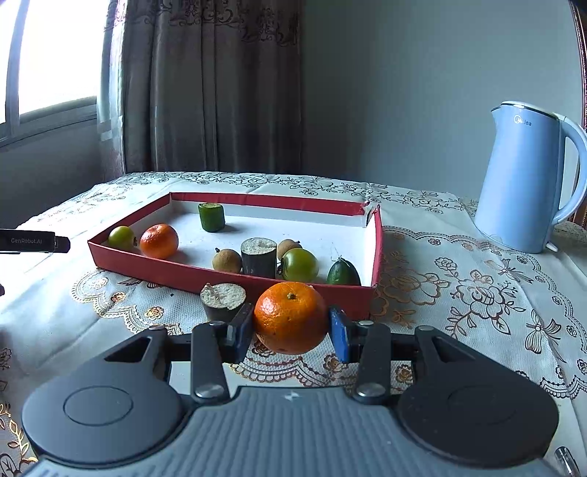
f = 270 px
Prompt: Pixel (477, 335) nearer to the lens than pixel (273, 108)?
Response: Yes

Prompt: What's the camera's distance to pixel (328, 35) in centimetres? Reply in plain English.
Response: I'd say 98.2 centimeters.

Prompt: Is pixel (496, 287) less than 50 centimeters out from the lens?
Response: Yes

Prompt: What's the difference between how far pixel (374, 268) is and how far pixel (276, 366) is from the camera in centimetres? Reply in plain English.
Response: Pixel (374, 268) is 5.7 centimeters farther back.

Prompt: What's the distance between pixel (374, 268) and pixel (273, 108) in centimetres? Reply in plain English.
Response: My estimate is 112.8 centimeters.

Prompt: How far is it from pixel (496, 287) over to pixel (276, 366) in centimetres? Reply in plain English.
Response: 24.8 centimeters or so.

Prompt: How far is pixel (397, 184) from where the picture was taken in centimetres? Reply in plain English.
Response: Pixel (397, 184) sits about 104.0 centimeters away.

